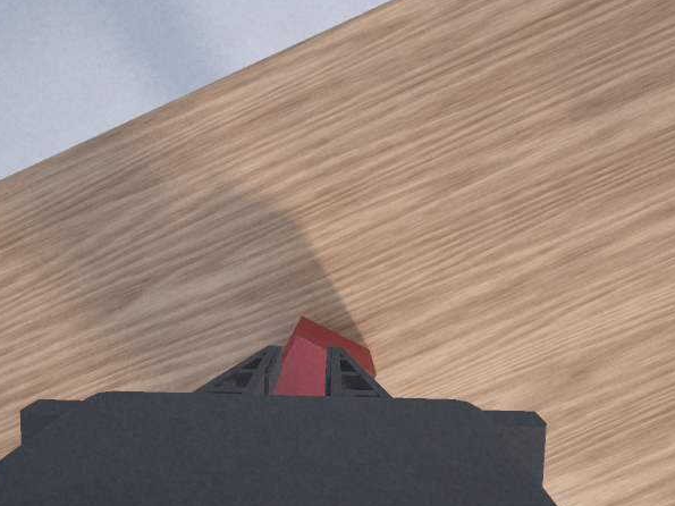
**Find the depth of the block at 312,359.**
20.9 cm.

**For this image, determine the depth of pixel 178,30.**
100.7 cm.

**Give me the depth of pixel 182,160.**
23.8 cm.

**How far away does pixel 9,200 sit from the point where this was shot?**
23.9 cm.

**quick q: pixel 226,154 under 58 cm from the cam?**
Yep.

**Quick check: how far is pixel 226,154 from the block at 312,359?**
13.2 cm.

